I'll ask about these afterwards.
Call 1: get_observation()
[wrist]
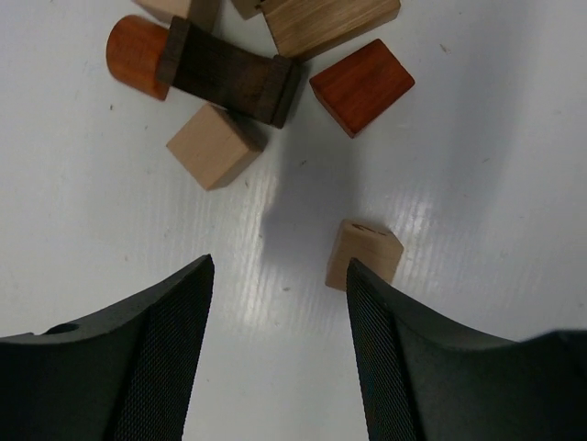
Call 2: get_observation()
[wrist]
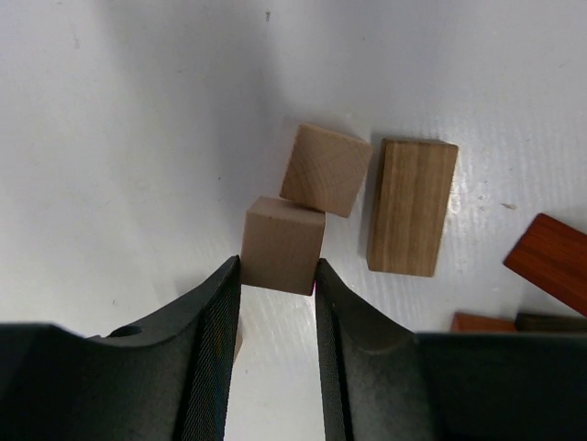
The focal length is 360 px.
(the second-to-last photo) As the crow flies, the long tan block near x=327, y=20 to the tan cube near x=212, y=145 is 7.9 cm.
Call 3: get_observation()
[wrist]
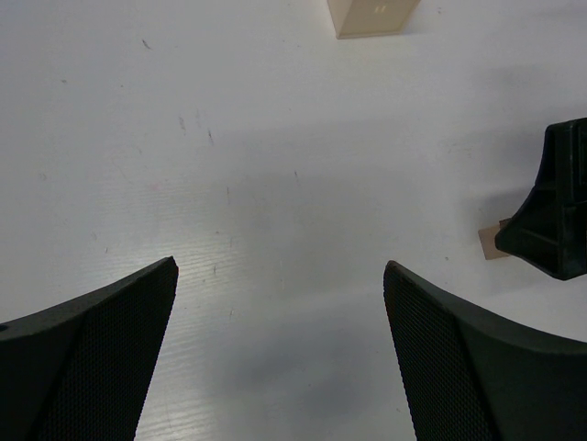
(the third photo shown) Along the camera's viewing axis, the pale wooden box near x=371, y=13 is 34.8 cm out.
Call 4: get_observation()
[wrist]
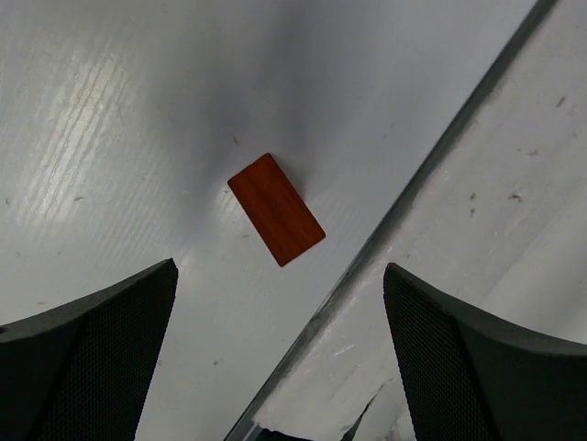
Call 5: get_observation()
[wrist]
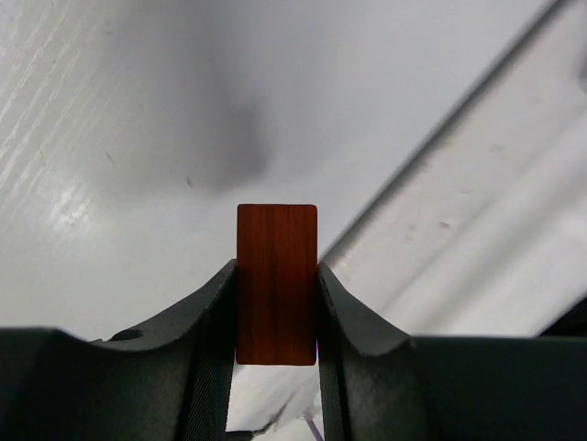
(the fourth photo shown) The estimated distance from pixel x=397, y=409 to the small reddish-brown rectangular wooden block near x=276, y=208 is 26.1 cm.
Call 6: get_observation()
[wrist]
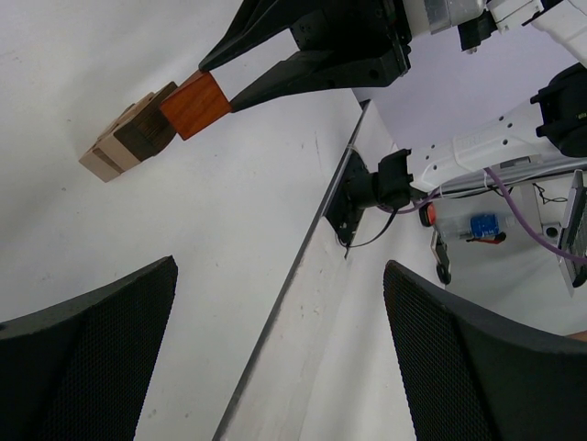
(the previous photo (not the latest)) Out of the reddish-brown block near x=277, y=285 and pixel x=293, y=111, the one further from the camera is pixel x=293, y=111.
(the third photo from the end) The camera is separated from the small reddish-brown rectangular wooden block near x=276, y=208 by 19.1 cm.
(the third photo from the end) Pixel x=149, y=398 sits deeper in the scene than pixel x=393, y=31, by 7.6 cm.
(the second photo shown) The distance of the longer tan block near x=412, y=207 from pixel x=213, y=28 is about 11.7 cm.
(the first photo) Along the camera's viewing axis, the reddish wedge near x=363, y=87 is 15.7 cm out.
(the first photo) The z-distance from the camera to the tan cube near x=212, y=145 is 16.8 cm.
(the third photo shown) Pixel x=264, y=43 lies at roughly 35.8 cm from the camera.
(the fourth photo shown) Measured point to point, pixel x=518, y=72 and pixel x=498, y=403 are 21.2 cm apart.
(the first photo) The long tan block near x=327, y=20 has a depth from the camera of 16.6 cm.
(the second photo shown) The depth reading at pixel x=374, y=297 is 18.5 cm.
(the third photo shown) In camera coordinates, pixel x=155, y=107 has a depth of 32.7 cm.
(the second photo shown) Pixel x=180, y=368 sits 7.1 cm from the camera.
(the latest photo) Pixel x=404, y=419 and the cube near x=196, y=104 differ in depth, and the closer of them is the cube near x=196, y=104.
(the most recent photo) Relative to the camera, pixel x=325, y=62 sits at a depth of 23.7 cm.
